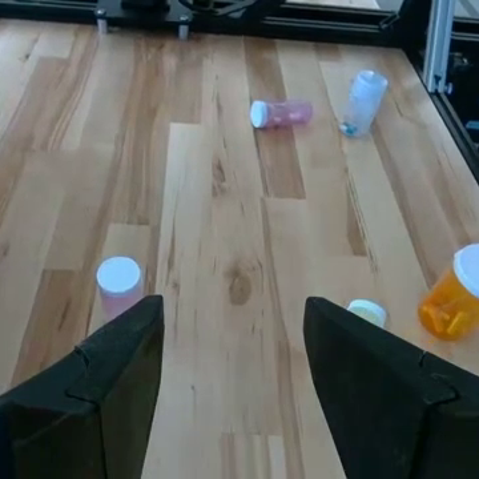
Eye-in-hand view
- the pink-bodied bottle located at (117, 282) L/R: Left.
- TCP to the pink-bodied bottle located at (117, 282) along tool axis: 0.138 m.
